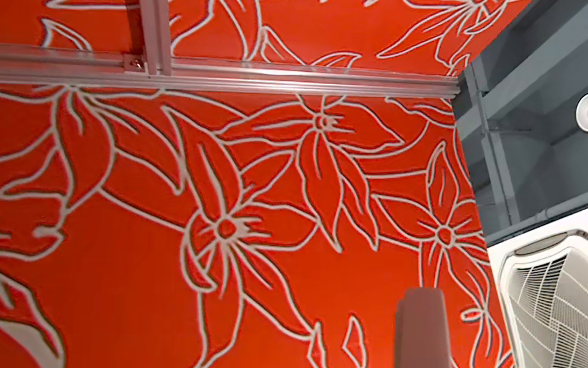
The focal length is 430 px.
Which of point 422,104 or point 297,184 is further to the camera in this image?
point 422,104

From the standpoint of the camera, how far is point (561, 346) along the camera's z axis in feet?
6.01

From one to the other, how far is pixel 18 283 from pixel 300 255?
353 mm

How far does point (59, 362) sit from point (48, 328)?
0.04 metres

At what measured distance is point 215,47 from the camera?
73.9cm

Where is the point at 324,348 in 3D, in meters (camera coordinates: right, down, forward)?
(0.050, 0.244, 0.681)

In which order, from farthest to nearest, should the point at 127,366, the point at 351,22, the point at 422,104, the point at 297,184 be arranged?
the point at 422,104
the point at 297,184
the point at 351,22
the point at 127,366

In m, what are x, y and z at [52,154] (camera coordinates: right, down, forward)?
(-0.309, -0.030, 0.708)

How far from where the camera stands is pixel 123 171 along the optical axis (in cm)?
71.7

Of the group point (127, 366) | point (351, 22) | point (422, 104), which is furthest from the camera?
point (422, 104)

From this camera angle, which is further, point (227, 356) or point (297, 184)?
point (297, 184)

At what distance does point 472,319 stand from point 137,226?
1.864 feet

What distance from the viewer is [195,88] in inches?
30.57

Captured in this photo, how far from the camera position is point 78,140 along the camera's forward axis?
2.366ft

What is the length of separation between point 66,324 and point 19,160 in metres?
0.21

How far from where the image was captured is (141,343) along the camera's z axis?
64.6 cm

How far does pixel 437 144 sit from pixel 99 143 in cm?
56.4

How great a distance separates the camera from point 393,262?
74.9 cm

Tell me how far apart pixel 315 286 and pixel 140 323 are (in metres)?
0.24

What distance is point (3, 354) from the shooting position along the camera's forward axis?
0.62 m

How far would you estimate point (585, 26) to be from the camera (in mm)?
2009

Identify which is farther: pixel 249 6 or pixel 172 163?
pixel 172 163

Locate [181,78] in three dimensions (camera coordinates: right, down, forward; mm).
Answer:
(-158, -147, 762)
